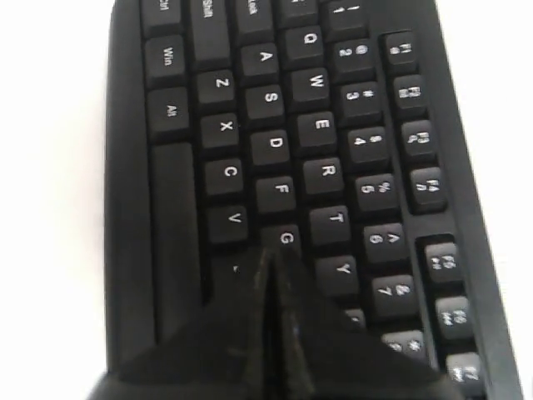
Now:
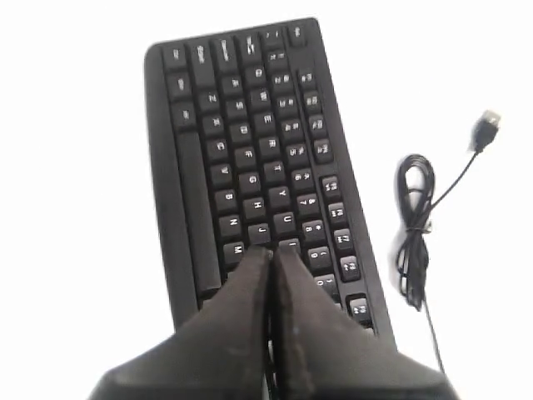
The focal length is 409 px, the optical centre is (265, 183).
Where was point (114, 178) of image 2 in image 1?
[45, 218]
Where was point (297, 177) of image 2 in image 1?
[376, 246]
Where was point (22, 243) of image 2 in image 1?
out of view
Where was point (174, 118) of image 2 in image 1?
[151, 117]
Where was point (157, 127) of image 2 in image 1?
[122, 132]
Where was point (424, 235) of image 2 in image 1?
out of view
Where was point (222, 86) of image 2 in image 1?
[242, 62]
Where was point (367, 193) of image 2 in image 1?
[504, 276]
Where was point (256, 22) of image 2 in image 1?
out of view
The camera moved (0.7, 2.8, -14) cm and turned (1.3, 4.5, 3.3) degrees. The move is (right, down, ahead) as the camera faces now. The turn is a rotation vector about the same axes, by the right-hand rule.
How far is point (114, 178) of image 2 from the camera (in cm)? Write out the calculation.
In image 1: (45, 218)
Lens distortion: small
Without the rotation = (45, 218) rotated by (-1.3, -4.5, -3.3) degrees = (4, 243)
Disparity in x = 4 - 114 = -110 px
Pixels from centre = 4 - 265 = -261 px
Depth = (focal length * move right - pixels from centre * move ahead) / disparity = (409 * 0.7 - (-261) * (-14)) / (-110) = (286.3 - 3654) / (-110) = -3367.7 / (-110) = 30.6 cm
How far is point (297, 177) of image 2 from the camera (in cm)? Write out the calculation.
In image 1: (376, 246)
Lens distortion: small
Without the rotation = (376, 246) rotated by (-1.3, -4.5, -3.3) degrees = (346, 249)
Disparity in y = 249 - 177 = 72 px
Pixels from centre = 249 - 183 = 66 px
Depth = (focal length * move down - pixels from centre * move ahead) / disparity = (409 * 2.8 - 66 * (-14)) / 72 = (1145.2 - (-924)) / 72 = 2069.2 / 72 = 28.7 cm
